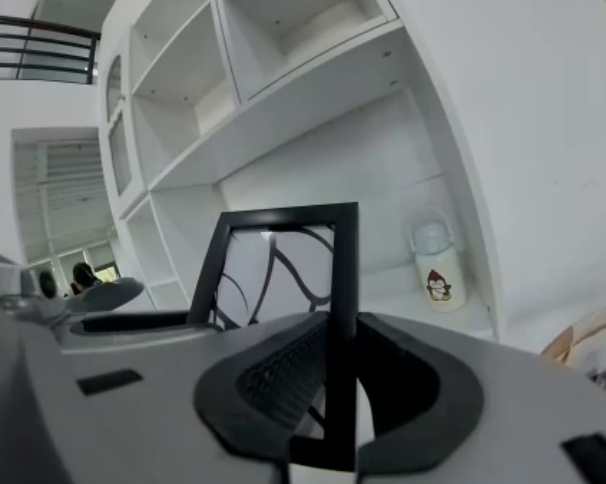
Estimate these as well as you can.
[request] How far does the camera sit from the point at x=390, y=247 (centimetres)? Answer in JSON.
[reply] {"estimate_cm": 53.6}
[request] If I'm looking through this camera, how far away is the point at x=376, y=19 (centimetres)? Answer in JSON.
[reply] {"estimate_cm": 19.0}
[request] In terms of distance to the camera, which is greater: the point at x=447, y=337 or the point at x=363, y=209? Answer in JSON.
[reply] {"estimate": "point at x=363, y=209"}
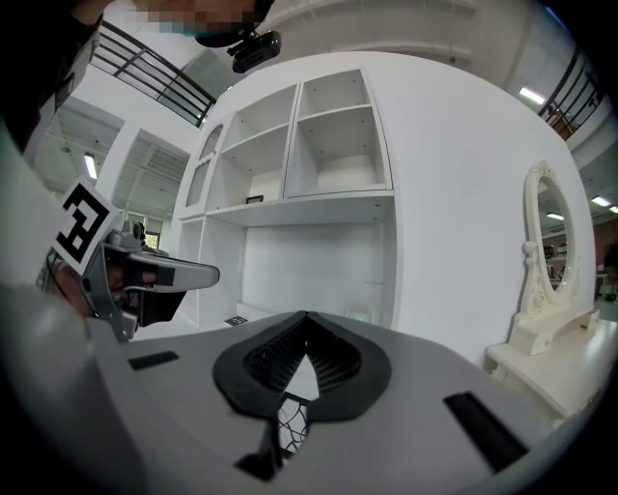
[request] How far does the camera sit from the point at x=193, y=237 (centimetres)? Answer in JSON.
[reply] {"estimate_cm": 67.6}
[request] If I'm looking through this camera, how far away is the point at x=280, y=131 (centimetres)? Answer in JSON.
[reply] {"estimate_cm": 46.9}
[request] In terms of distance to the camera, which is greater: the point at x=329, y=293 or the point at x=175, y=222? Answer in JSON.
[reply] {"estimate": "point at x=175, y=222"}
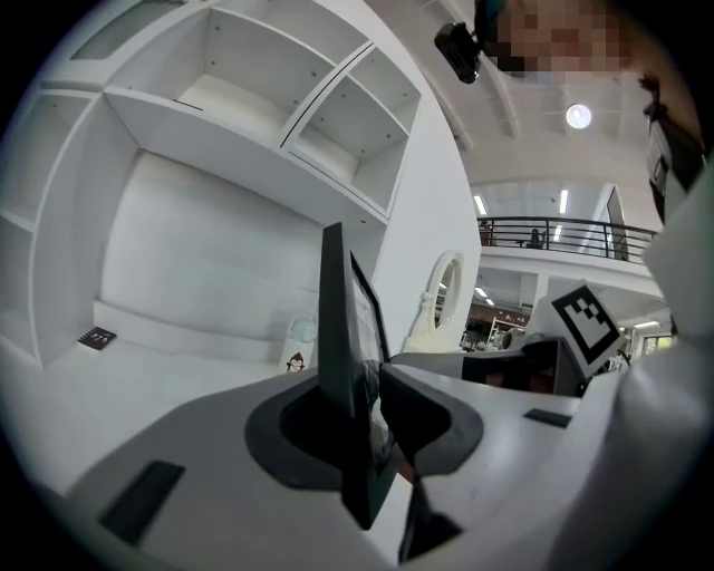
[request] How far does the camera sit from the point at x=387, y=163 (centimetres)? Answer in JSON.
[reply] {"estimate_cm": 44.5}
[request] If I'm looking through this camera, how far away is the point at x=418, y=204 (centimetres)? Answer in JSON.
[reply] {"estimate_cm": 86.5}
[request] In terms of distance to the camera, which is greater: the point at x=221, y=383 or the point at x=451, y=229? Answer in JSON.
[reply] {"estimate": "point at x=451, y=229"}
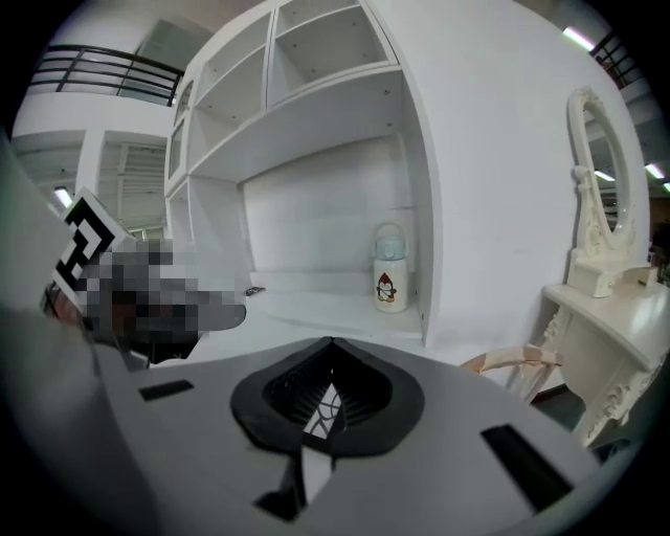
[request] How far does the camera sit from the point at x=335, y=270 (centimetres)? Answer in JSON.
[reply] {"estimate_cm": 55.9}
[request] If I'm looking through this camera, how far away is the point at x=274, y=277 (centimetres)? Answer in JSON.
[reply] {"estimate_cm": 63.8}
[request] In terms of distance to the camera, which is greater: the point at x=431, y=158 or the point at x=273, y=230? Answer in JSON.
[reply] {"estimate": "point at x=273, y=230"}
